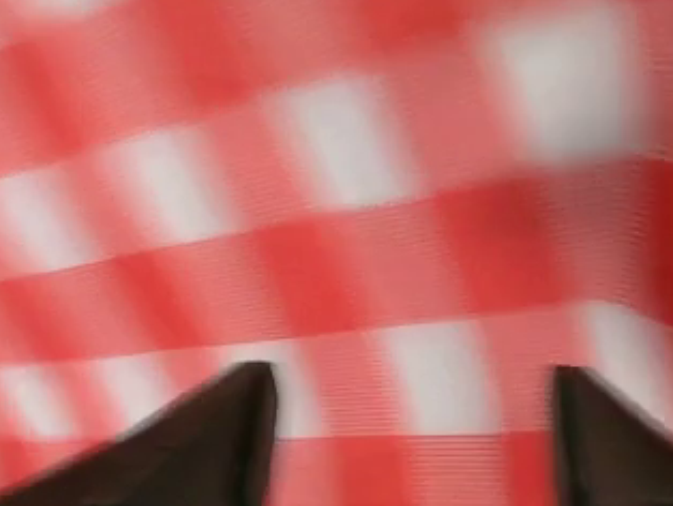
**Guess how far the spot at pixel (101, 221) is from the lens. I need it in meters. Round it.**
0.25 meters

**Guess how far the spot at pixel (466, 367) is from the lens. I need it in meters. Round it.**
0.20 meters

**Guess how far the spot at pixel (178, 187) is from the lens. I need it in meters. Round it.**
0.23 meters

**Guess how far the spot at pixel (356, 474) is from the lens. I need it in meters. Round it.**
0.23 meters

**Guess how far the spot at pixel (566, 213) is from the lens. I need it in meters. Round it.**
0.17 meters

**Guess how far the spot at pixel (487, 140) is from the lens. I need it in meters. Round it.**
0.17 meters

